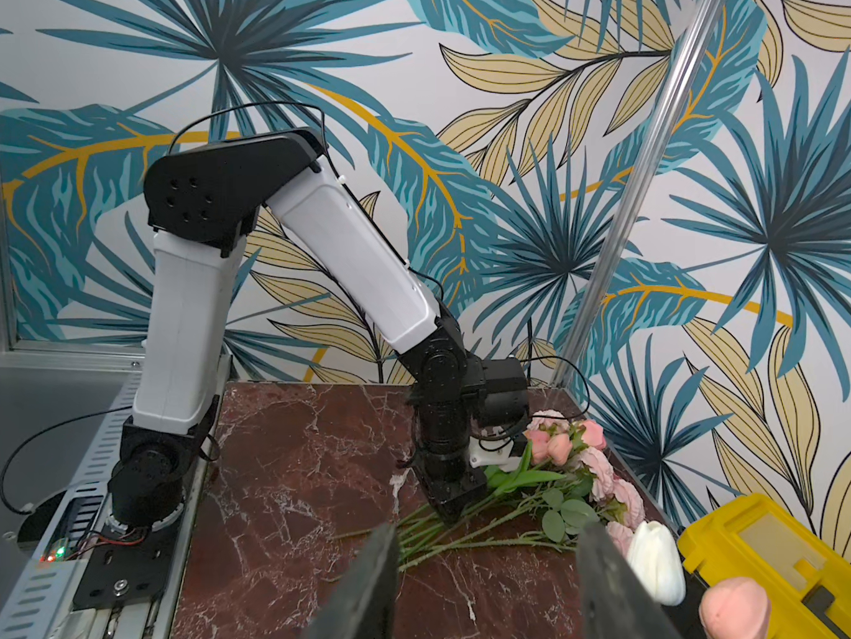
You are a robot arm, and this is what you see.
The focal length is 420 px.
remaining TCP advance to the white tulip at pixel 655,563?
Answer:
4.0 inches
sideways move needed to align with the white tulip at pixel 655,563?
Answer:
4.0 inches to the right
Do we move right or left to line up with the coral-pink tulip at pixel 734,607?
Answer:
right
